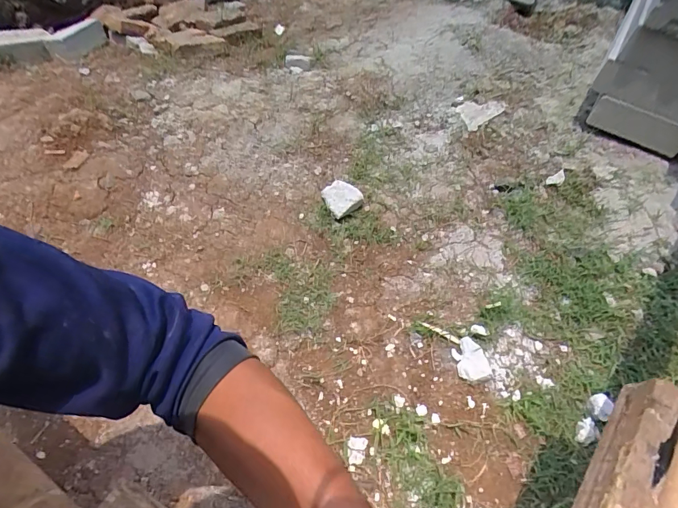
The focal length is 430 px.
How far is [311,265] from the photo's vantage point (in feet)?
2.665

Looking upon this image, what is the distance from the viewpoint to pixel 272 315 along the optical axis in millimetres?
733

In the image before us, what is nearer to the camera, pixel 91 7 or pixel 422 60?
pixel 422 60

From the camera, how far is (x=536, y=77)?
114.3 centimetres

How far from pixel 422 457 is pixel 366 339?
0.643 ft

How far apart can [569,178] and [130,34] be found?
4.578ft

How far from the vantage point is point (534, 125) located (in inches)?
40.24

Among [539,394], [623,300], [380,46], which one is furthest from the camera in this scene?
[380,46]

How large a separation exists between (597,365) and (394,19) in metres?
1.212

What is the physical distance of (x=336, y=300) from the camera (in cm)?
77.5

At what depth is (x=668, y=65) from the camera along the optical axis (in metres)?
0.833

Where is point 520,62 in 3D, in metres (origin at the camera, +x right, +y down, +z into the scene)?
(0.502, -0.530, 1.175)

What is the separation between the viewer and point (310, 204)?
2.918ft

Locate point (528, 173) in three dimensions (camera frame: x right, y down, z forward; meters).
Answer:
(0.420, -0.180, 0.945)

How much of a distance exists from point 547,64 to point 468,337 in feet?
2.814

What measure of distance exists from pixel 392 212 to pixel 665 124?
618 mm

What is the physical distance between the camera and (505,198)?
885 mm

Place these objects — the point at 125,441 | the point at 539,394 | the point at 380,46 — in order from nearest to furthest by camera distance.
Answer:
the point at 125,441, the point at 539,394, the point at 380,46

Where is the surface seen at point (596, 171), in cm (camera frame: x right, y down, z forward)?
(55.8, -17.8, 92.1)

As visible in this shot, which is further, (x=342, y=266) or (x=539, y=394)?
(x=342, y=266)

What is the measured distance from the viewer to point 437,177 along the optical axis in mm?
929

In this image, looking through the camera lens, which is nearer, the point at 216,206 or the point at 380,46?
the point at 216,206

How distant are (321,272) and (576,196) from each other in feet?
1.826
